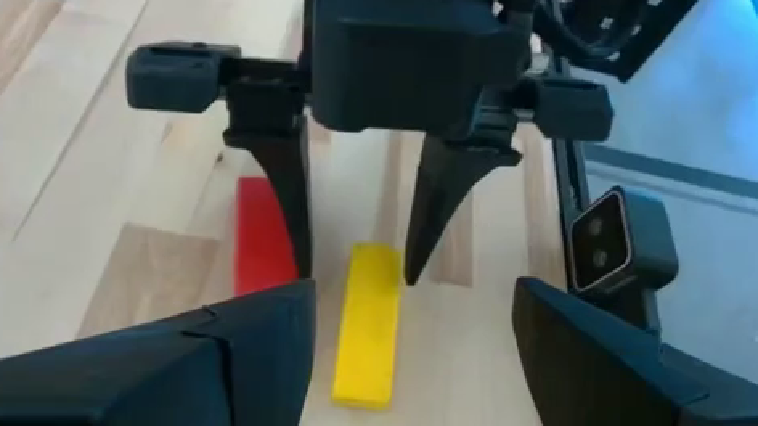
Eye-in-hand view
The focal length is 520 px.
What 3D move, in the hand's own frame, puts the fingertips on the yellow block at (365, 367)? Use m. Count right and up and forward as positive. (-0.012, -0.086, 0.094)
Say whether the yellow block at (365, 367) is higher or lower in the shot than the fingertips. lower
